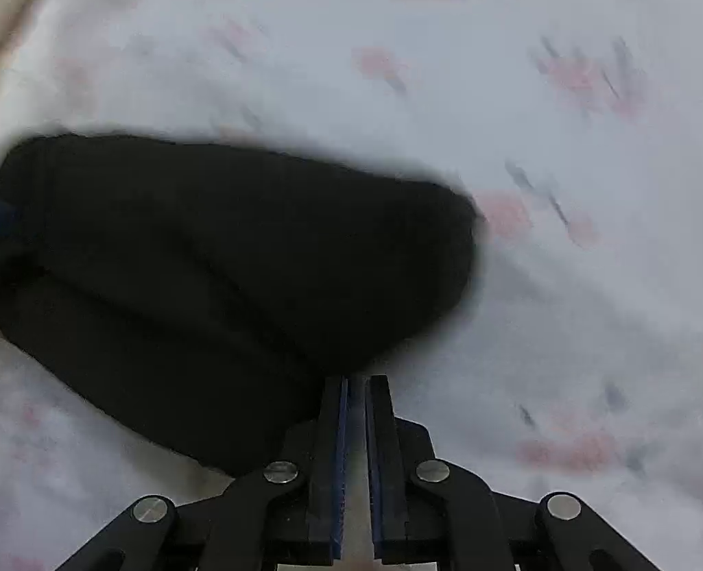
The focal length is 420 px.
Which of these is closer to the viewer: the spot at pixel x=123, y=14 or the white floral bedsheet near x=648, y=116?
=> The white floral bedsheet near x=648, y=116.
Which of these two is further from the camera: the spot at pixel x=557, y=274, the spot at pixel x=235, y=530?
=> The spot at pixel x=557, y=274.
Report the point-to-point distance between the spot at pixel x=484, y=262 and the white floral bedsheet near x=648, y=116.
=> About 98mm.
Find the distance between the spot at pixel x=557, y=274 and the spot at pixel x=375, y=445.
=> About 85mm.
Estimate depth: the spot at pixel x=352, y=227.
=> About 139mm.
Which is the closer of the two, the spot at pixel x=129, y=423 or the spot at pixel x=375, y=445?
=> The spot at pixel x=375, y=445.
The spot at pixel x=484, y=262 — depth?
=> About 139mm.
